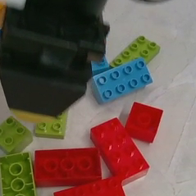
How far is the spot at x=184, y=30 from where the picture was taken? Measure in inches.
~17.6 in
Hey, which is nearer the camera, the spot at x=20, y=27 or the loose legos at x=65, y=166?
The spot at x=20, y=27
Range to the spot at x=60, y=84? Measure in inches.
~8.3 in
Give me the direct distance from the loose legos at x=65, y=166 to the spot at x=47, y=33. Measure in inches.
~6.3 in
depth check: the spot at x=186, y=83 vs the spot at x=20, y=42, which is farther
The spot at x=186, y=83
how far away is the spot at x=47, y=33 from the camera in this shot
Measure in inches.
~7.3 in
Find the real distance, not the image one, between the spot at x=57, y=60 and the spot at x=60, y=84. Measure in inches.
~0.9 in
